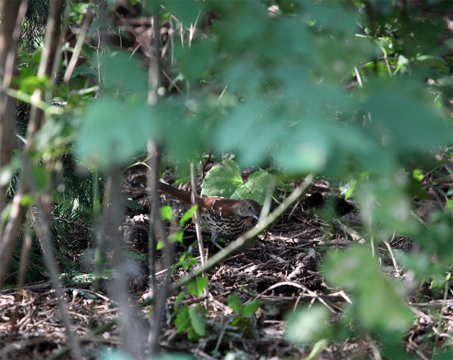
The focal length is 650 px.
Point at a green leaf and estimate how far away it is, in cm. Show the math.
Location: (368, 290)
Endpoints: (337, 252), (403, 331)
Size in pixels = sqrt((403 - 337)**2 + (331 - 252)**2) = 103 px
Physical size ~ 9.6 cm
Distance = focal length * physical size / size in pixels = 650 * 9.6 / 103 = 60.6 cm
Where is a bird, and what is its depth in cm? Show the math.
Location: (219, 212)
Endpoints: (134, 177), (254, 226)
Size in pixels = sqrt((254 - 134)**2 + (226 - 177)**2) = 130 px
Physical size ~ 27.1 cm
Distance = focal length * physical size / size in pixels = 650 * 27.1 / 130 = 135.5 cm
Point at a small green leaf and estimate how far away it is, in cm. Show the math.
Location: (234, 183)
Endpoints: (204, 178), (267, 187)
Size in pixels = sqrt((267 - 204)**2 + (187 - 178)**2) = 64 px
Physical size ~ 12.7 cm
Distance = focal length * physical size / size in pixels = 650 * 12.7 / 64 = 129.0 cm
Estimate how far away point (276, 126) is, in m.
0.57
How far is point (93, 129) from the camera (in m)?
0.58
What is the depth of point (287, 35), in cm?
59.4
